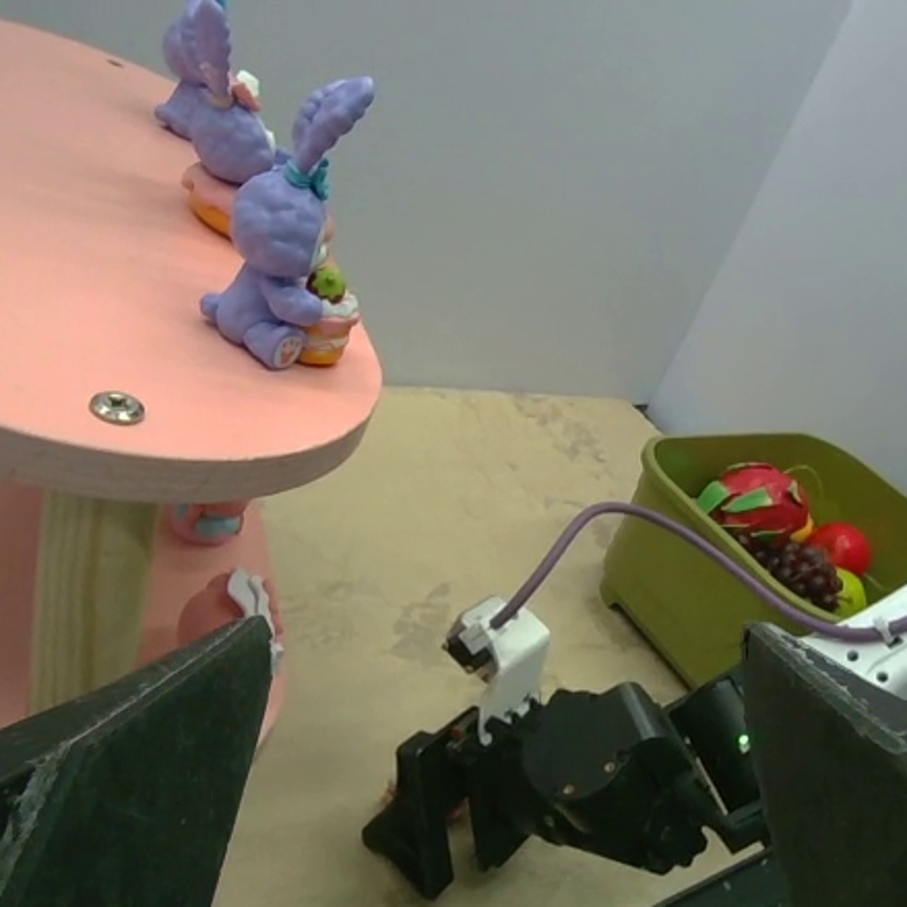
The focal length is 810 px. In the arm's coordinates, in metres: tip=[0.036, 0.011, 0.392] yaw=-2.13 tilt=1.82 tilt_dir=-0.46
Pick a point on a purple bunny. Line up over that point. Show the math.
Purple bunny: at (265, 310)
Where the gripper would land: (441, 761)
Gap right in the image ≈ -0.080 m
Gap up in the image ≈ 0.141 m
Image right, in the arm's axes = (cos(yaw), sin(yaw)) = (cos(-2.13), sin(-2.13)) = (-0.531, -0.848)
Image up, in the arm's axes = (-sin(yaw), cos(yaw)) = (0.848, -0.531)
Move = gap right * image right + gap up * image up = -0.080 * (-0.531, -0.848) + 0.141 * (0.848, -0.531) = (0.162, -0.007) m
Goal = tip + move = (0.036, 0.011) + (0.162, -0.007) = (0.198, 0.004) m
Length of the move = sqrt(0.162^2 + (-0.007)^2) = 0.162 m
Lined up before moving (within 0.02 m)? 0.162 >= 0.02, so no
